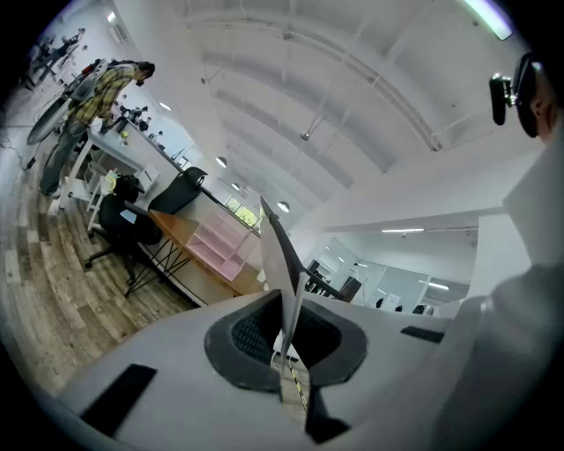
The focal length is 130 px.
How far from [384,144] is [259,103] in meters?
3.323

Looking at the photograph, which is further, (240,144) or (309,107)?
(240,144)

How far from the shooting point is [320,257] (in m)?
4.056

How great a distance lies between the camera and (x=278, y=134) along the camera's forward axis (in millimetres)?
3555

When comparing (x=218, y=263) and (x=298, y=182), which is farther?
(x=298, y=182)

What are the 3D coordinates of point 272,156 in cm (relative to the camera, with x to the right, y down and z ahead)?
(-39.0, -251.1, 457.2)

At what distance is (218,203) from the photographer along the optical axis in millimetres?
1236

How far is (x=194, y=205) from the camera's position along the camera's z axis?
116.7 cm

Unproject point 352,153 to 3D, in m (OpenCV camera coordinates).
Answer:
(1.578, -1.610, 2.615)

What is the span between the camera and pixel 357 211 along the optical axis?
2.476 m

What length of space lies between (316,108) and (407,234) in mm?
3242

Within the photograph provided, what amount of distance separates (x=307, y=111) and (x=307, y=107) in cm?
10.5

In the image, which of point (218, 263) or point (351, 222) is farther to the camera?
point (351, 222)

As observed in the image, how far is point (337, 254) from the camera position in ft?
13.696

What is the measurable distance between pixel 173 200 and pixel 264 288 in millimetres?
1071

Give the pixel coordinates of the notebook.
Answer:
[280, 263]

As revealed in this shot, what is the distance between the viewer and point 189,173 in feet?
3.537

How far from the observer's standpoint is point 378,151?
2.128 metres
